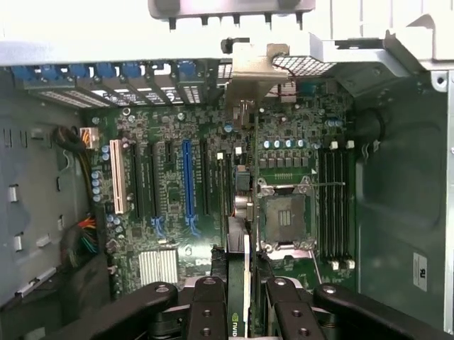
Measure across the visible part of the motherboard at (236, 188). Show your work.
Real size: about 31.5 cm
Opposite edges: (94, 194), (353, 184)
Size in the image = sqrt((353 - 94)^2 + (194 - 184)^2) = 259 px
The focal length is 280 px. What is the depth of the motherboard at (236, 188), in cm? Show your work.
Depth = focal length * real size / size in the image = 280 * 31.5 / 259 = 34.1 cm
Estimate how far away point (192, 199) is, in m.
0.334
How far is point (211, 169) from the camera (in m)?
0.337
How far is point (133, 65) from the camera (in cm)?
20.7
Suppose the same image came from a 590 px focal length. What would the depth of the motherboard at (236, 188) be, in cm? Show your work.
Depth = focal length * real size / size in the image = 590 * 31.5 / 259 = 71.8 cm
